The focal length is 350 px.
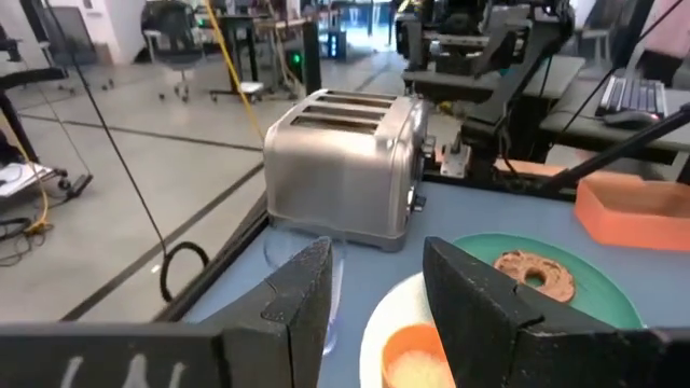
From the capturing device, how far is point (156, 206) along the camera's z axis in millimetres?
2227

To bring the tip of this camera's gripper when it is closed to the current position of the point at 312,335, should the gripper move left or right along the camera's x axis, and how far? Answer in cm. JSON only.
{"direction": "left", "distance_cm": 1.8}

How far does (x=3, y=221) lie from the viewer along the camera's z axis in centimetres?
198.1

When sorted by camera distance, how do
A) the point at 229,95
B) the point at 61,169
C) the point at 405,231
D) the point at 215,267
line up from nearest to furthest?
the point at 215,267, the point at 405,231, the point at 61,169, the point at 229,95

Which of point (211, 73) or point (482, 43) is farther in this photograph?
point (211, 73)

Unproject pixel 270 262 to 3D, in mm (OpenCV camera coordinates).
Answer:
(-119, 100, 535)

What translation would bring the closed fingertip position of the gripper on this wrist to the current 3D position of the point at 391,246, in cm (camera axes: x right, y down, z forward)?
(6.0, 6.0, 45.2)

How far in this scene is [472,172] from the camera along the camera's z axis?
2.504 ft

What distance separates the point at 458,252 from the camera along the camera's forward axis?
0.09 metres

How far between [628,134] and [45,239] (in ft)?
8.66

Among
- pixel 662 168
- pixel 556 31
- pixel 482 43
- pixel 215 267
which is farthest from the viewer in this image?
pixel 662 168

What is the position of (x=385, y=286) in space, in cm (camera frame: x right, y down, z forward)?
(5.4, 13.0, 50.9)

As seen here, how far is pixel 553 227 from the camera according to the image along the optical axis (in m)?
0.63

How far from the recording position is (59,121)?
347.0 centimetres

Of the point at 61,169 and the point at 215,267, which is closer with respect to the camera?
the point at 215,267

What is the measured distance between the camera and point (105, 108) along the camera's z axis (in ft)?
12.79

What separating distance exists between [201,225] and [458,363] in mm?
2167

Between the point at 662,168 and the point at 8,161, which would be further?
the point at 8,161

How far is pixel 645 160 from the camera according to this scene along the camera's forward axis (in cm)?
83.8

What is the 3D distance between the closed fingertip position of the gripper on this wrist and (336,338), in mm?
359

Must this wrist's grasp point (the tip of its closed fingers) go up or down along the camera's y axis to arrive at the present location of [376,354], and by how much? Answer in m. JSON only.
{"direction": "down", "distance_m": 0.166}

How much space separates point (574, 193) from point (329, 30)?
4637mm

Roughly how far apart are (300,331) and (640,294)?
0.61 m

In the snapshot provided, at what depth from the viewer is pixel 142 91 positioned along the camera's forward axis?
445.3 cm

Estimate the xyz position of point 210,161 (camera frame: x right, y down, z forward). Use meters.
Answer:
(-1.099, -0.288, 2.792)

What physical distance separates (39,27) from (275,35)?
2.50 metres
